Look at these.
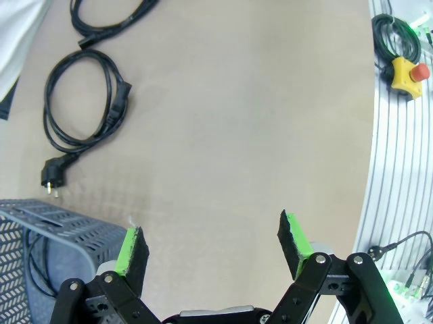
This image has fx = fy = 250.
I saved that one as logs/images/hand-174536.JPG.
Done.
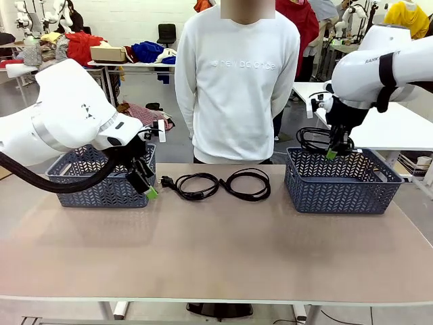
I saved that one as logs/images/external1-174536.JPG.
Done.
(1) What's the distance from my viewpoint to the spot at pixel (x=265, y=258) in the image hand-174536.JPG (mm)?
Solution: 306 mm
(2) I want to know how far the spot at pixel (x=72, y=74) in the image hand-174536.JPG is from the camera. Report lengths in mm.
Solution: 319 mm
